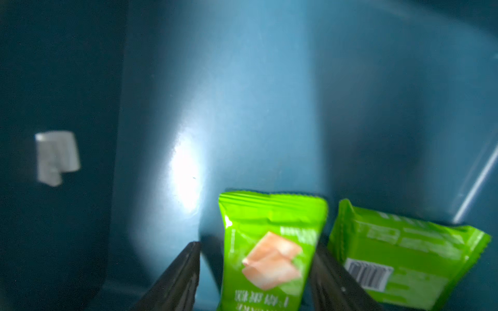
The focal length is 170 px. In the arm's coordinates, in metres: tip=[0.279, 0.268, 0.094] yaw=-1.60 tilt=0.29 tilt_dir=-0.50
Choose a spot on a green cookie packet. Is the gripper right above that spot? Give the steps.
Green cookie packet: at (269, 250)
Going straight down, the gripper lands at: (251, 253)
Offset right in the image ≈ 0.007 m
Offset up in the image ≈ 0.010 m
Image right, in the arm's axes = (cos(yaw), sin(yaw)) = (cos(-1.60), sin(-1.60)) = (-0.029, -1.000)
Image up, in the arm's axes = (-sin(yaw), cos(yaw)) = (1.000, -0.029)
Move = offset right × image right + offset up × image up = 0.007 × (-0.029, -1.000) + 0.010 × (1.000, -0.029) = (0.010, -0.007) m
Goal = tip + move = (0.279, 0.268) + (0.010, -0.007) = (0.289, 0.261) m
Distance to move = √(0.010² + (-0.007)²) = 0.012 m
Lined up (within 0.02 m)? 0.012 < 0.02, so yes
